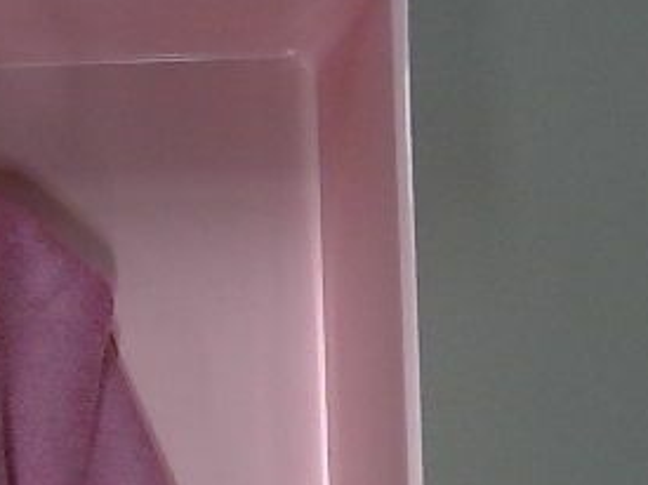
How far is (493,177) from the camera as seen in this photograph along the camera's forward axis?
39.1 centimetres

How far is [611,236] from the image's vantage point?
1.296 feet

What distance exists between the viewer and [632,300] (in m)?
0.40

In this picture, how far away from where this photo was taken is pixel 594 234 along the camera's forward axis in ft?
1.29

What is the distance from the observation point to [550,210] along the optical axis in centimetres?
39.3

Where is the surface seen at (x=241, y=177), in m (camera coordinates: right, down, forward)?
(-0.029, -0.022, 0.379)

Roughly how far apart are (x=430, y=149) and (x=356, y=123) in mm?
68

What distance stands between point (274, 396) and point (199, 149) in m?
0.09

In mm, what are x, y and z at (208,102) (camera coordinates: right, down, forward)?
(-40, -48, 378)

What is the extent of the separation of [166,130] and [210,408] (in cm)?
9.8

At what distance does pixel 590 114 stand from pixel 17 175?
0.20 metres

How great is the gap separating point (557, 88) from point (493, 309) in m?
0.08

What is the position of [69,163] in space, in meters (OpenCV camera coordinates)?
(-0.088, -0.028, 0.373)

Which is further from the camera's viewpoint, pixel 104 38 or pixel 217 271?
pixel 217 271

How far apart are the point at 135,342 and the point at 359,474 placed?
9.3cm

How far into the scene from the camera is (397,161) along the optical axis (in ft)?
0.93

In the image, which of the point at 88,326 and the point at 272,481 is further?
the point at 272,481

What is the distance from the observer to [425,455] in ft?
1.26

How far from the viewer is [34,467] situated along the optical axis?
33.8cm

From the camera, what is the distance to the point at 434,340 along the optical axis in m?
0.39
